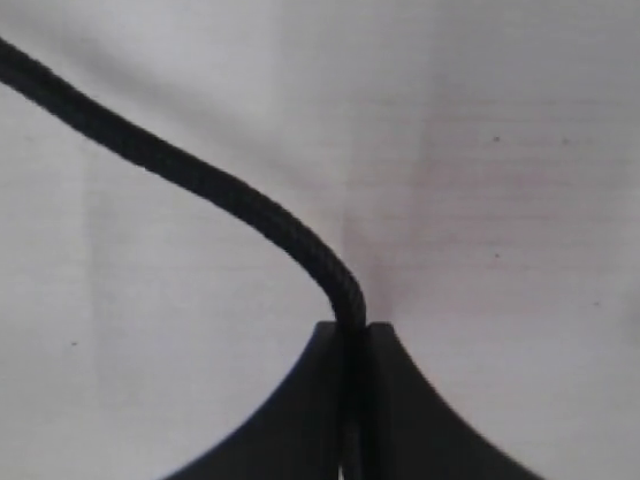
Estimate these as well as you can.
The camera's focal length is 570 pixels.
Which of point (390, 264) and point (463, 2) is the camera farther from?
Point (390, 264) is the more distant one.
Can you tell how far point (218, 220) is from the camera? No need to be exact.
Roughly 13 cm from the viewpoint.
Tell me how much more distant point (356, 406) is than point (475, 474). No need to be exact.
by 4 cm
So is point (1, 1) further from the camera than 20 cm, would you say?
no
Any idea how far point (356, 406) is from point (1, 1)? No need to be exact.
11 cm
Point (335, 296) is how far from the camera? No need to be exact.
I'd estimate 12 cm.
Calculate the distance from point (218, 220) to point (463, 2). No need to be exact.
My estimate is 7 cm.
